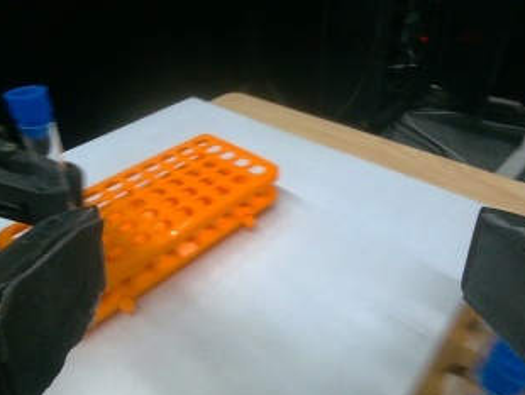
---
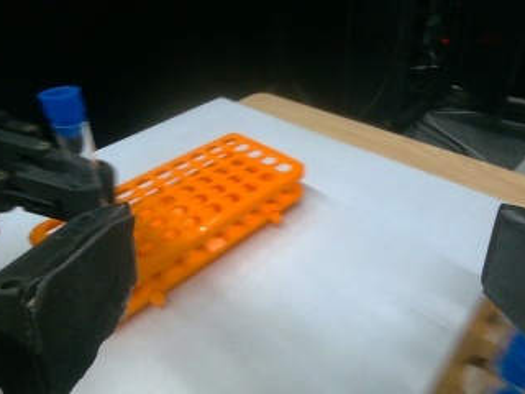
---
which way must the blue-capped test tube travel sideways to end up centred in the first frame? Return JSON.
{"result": "right"}
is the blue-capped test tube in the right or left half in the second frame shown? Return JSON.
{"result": "left"}
